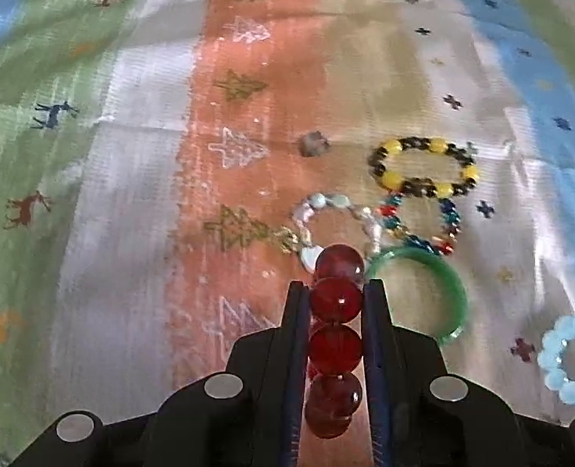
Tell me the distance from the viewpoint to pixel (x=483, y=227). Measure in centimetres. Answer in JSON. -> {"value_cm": 34.6}
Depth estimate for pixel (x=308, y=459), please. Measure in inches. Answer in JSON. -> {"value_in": 9.5}
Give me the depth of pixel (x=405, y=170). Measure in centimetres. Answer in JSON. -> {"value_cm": 36.2}
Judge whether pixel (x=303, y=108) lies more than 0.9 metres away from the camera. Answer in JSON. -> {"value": false}
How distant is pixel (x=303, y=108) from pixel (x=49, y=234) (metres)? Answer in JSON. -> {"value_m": 0.217}
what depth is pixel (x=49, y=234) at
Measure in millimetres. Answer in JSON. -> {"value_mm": 275}
